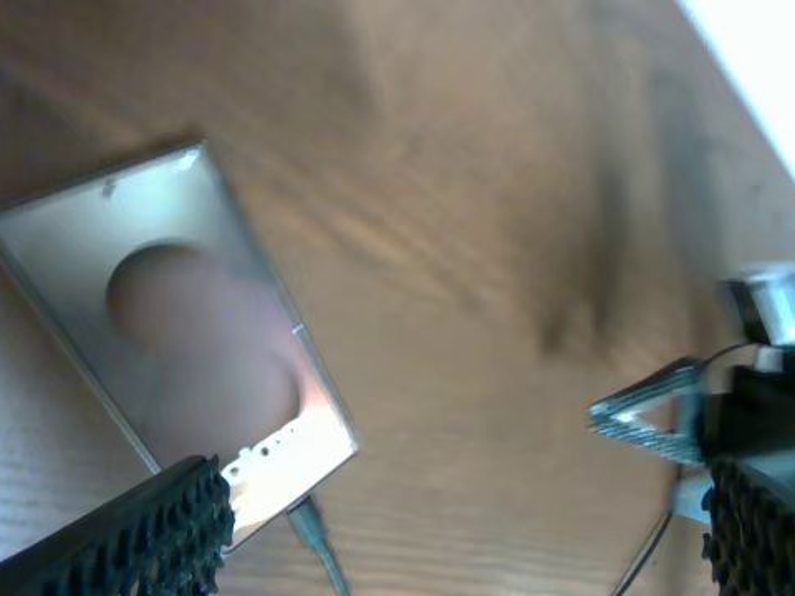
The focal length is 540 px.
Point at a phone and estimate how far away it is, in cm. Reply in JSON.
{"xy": [130, 254], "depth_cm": 20.2}
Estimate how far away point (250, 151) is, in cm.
23.9
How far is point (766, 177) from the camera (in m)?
0.667
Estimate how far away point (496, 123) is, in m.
0.342
